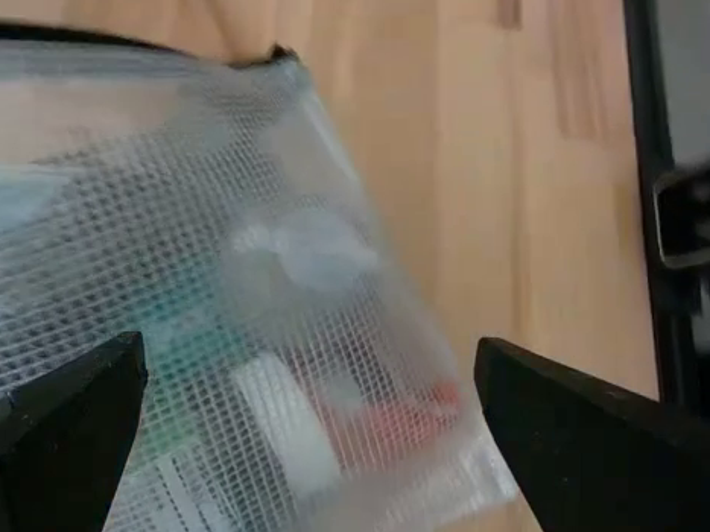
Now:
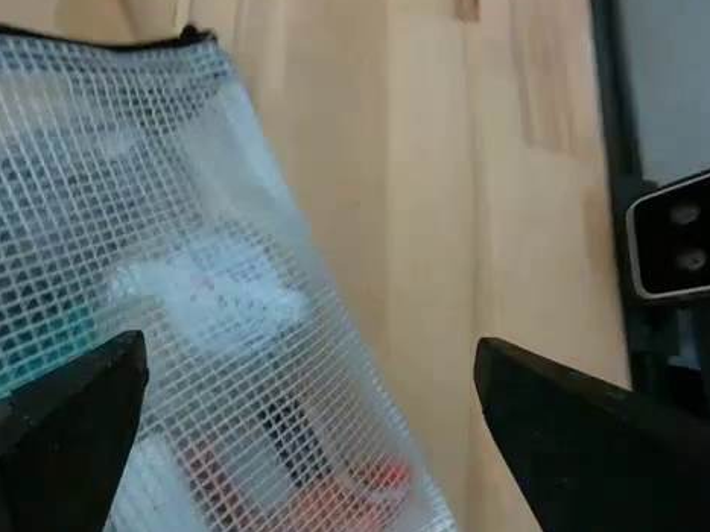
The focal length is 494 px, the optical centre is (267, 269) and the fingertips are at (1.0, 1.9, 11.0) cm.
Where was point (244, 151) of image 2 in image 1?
[324, 143]
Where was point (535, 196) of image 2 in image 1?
[569, 176]
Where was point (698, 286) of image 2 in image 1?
out of view
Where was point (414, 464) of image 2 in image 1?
[462, 390]
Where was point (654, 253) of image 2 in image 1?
[676, 226]
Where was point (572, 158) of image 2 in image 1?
[603, 144]
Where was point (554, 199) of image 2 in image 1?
[585, 179]
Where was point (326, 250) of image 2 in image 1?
[388, 218]
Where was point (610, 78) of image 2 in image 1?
[644, 74]
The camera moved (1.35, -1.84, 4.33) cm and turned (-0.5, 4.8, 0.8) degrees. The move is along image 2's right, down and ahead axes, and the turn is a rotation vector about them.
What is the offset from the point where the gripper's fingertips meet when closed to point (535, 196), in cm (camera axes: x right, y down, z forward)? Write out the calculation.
Same point in image 1: (569, 176)
Lens distortion: small
Without the rotation = (569, 176) rotated by (0.5, -4.8, -0.8) degrees = (514, 172)
Shift in y = 172 - 196 = -24 px
Pixels from centre = 172 - 269 = -97 px
Depth = (focal length · move down - pixels from centre · move ahead) / shift = (494 · (-1.84) - (-97) · 4.33) / (-24) = (-908.96 - (-420.01)) / (-24) = -488.95 / (-24) = 20.4 cm
Right of the camera = (x - centre x) · depth / focal length = (535 - 267) · 20.4 / 494 = 11.1 cm
Down from the camera = (y - centre y) · depth / focal length = (196 - 269) · 20.4 / 494 = -3.0 cm
Offset = (right, down, depth) - fingertips = (11.1, -3.0, 20.4) - (1.0, 1.9, 11.0) = (10.1, -4.9, 9.4) cm
Between the fingers? no
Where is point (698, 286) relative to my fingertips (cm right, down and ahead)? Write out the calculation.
Same point in image 1: out of view, so can't triangulate
Estimated depth ≈ 17.6 cm
Right of the camera ≈ 15.6 cm
Down from the camera ≈ 0.6 cm
Offset = (right, down, depth) - fingertips = (15.6, 0.6, 17.6) - (1.0, 1.9, 11.0) = (14.6, -1.3, 6.6) cm
Between the fingers? no
